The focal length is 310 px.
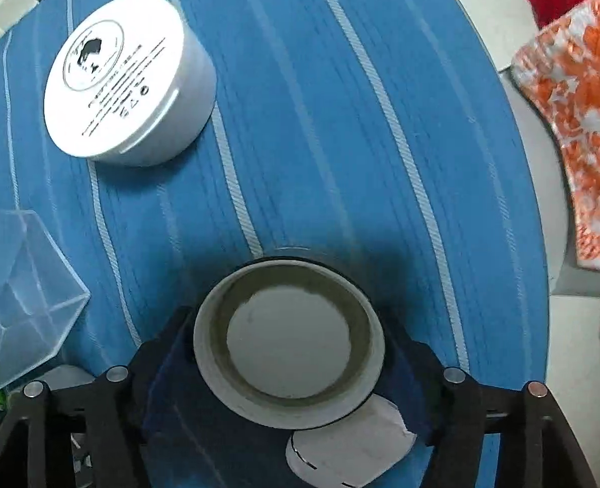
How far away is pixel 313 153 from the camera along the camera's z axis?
0.377ft

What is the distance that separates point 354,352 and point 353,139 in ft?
0.256

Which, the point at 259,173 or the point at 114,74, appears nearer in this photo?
the point at 114,74

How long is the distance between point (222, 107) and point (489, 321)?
0.148m

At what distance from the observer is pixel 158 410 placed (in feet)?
0.229

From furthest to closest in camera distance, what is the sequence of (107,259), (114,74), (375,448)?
(107,259) > (375,448) > (114,74)

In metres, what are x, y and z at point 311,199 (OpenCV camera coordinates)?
(0.004, -0.017, 0.117)

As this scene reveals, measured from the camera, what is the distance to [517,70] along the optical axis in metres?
0.335

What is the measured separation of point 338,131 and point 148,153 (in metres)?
0.071

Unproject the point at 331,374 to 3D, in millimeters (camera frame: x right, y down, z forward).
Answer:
(12, 46, 103)

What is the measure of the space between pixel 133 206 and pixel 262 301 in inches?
2.89

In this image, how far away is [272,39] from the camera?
0.110m

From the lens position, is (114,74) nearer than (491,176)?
Yes

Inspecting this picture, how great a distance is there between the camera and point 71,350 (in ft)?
0.443

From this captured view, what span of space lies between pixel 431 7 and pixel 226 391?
182 millimetres

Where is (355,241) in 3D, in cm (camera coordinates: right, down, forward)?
(2.1, -0.1, 11.8)

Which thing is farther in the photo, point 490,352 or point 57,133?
point 490,352

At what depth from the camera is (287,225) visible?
11.9cm

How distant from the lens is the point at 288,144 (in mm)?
115

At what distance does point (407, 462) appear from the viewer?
127mm

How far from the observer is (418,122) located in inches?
4.34

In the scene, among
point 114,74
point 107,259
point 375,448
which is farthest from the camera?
point 107,259

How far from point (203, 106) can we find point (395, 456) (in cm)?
16.3
